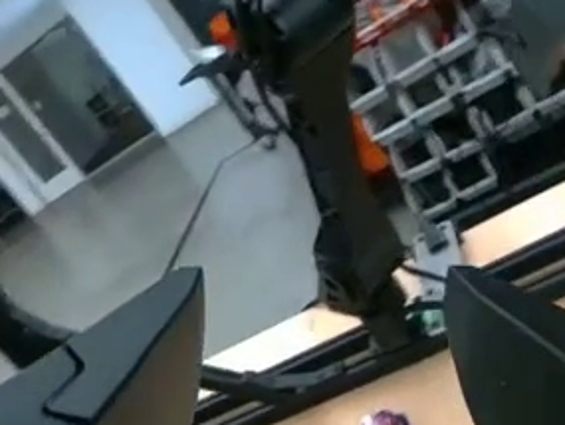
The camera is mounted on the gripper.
The depth of pixel (187, 54) is 545 cm.
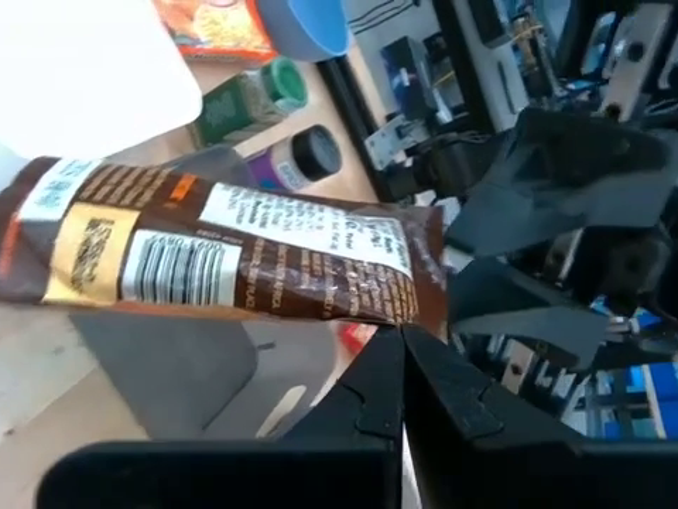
The depth of pixel (147, 382) is 32 cm.
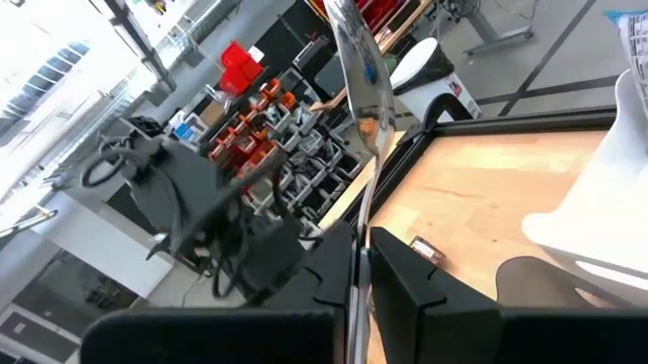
The depth of pixel (634, 212) is 28 cm.
